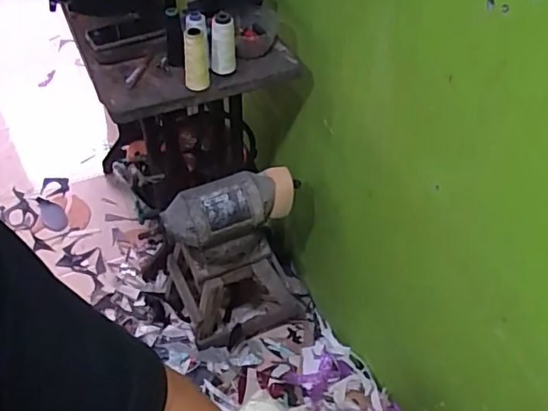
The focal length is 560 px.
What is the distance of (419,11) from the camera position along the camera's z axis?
2.729 ft

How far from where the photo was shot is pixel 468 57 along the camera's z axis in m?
0.724

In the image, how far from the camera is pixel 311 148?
1.258m

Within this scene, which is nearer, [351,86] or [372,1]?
[372,1]

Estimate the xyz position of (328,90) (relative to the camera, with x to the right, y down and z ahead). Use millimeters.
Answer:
(114, -243, 1182)

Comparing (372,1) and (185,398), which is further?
(372,1)

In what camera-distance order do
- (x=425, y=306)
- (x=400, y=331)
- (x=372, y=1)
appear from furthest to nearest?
(x=400, y=331) → (x=425, y=306) → (x=372, y=1)

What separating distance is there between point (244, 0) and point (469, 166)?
0.625 meters

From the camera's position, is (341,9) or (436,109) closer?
(436,109)

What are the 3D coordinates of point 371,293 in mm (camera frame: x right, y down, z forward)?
(220, 198, 1267)

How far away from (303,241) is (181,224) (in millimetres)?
476

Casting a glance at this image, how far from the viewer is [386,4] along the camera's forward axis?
0.939m

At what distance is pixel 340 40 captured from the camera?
1.119m

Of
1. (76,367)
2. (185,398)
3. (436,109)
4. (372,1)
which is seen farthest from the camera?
(372,1)

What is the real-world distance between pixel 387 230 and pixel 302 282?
518 mm

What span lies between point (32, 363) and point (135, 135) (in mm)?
1544

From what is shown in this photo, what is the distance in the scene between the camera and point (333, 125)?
1.171 metres

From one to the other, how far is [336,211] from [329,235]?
10.3 cm

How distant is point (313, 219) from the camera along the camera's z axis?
141.2cm

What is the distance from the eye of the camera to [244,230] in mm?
1188

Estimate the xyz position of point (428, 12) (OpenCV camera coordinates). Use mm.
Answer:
(221, -277, 808)

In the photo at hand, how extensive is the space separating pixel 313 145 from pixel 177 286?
0.500 m

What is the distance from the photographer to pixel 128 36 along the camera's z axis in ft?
3.752
